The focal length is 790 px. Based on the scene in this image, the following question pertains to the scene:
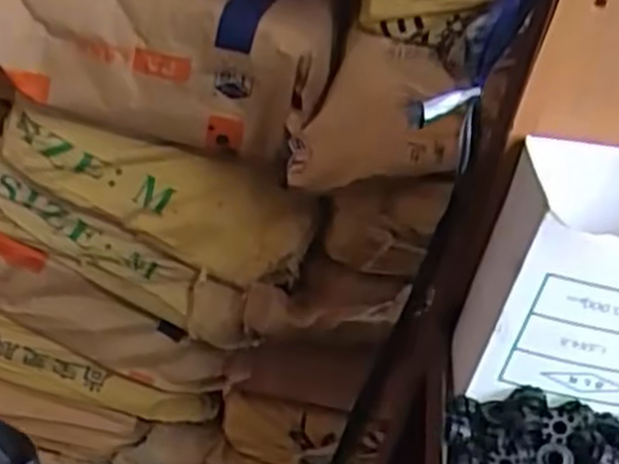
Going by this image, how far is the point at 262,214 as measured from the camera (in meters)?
1.06

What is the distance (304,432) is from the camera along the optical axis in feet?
4.16

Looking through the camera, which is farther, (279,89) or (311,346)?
(311,346)

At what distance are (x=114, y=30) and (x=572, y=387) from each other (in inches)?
27.51

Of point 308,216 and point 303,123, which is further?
point 308,216

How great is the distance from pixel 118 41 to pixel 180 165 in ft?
0.60

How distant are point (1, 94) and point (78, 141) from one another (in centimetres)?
30.3

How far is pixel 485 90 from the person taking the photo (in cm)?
49.3

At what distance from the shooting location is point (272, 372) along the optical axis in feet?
4.03

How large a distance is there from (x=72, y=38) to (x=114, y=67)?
0.231 feet

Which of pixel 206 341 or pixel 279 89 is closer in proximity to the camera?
pixel 279 89

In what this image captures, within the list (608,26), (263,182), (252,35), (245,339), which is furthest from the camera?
(245,339)

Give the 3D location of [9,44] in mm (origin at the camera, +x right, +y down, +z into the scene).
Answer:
(-372, -236, 962)

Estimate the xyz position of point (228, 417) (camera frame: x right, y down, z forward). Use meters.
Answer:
(-0.135, 0.308, 1.300)

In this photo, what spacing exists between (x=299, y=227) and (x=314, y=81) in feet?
0.63

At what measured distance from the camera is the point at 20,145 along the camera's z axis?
1096mm

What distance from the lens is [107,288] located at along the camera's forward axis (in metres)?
1.19

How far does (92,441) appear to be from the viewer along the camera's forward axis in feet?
4.51

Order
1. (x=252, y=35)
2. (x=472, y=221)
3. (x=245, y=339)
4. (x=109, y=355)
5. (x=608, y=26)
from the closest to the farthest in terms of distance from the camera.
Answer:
(x=608, y=26) < (x=472, y=221) < (x=252, y=35) < (x=245, y=339) < (x=109, y=355)

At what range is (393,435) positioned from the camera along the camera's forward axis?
68.4 centimetres

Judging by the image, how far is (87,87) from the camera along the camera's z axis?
0.98 metres

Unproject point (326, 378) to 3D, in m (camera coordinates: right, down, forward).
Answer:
(0.023, 0.220, 1.207)

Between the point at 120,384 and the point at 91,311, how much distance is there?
15.7 cm
